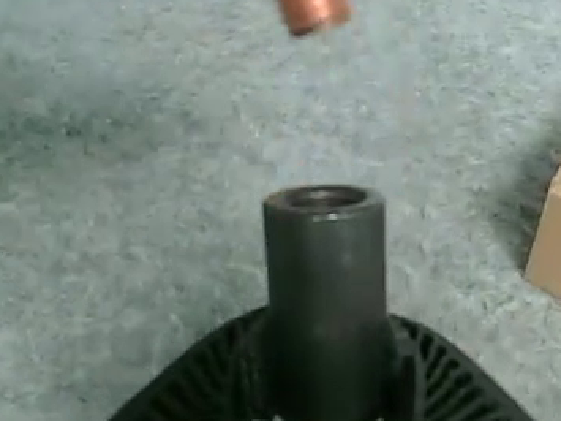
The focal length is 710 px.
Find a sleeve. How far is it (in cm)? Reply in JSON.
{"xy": [324, 287], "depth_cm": 10.8}
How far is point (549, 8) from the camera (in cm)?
43.3
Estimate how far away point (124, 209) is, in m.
0.295
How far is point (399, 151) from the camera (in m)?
0.331
